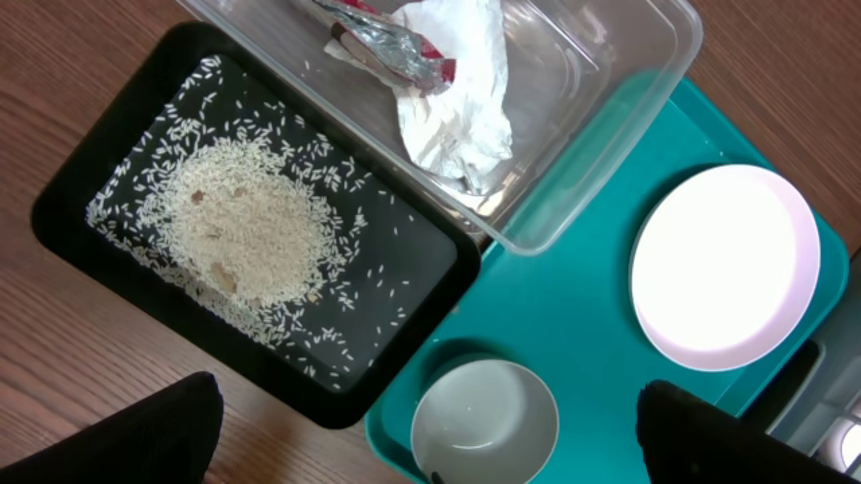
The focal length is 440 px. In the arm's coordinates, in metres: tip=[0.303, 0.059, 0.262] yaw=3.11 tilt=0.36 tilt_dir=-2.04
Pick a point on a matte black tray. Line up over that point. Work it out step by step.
Matte black tray: at (405, 250)
Spot straight below the gripper: (378, 242)
Error right in the picture ~ 0.022 m
Error up in the picture ~ -0.006 m
Picture right, in the arm's axes = (cos(yaw), sin(yaw)) = (cos(3.11), sin(3.11)) = (-1.000, 0.032)
Picture up, in the arm's axes = (-sin(yaw), cos(yaw)) = (-0.032, -1.000)
Move = error right * picture right + error up * picture up = 0.022 * (-1.000, 0.032) + (-0.006) * (-0.032, -1.000) = (-0.022, 0.007) m
Goal = tip + move = (0.303, 0.059) + (-0.022, 0.007) = (0.281, 0.066) m
Distance to move = sqrt((-0.022)**2 + 0.007**2) = 0.023 m
Lined up before the move (within 0.02 m)? 0.023 >= 0.02, so no
